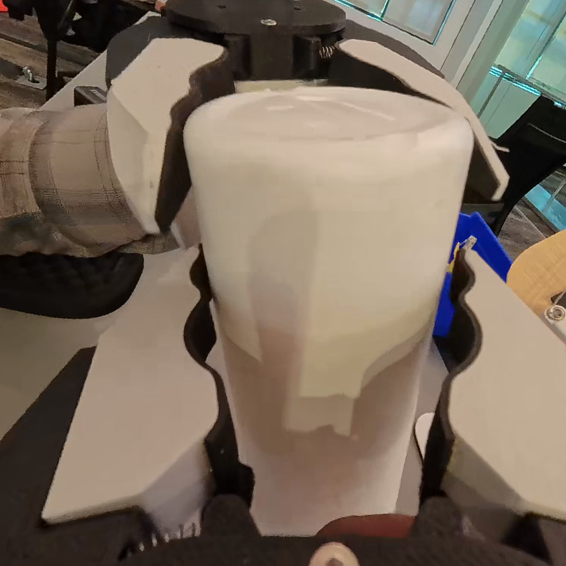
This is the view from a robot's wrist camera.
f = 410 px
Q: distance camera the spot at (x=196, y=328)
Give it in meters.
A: 0.100 m
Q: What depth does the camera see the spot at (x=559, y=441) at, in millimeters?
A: 64 mm
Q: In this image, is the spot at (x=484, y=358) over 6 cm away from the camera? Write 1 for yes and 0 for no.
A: 1
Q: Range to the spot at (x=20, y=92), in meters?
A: 2.296 m
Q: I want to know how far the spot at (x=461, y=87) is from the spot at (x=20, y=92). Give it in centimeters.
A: 434.1 cm
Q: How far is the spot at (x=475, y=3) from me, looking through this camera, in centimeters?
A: 432.6 cm
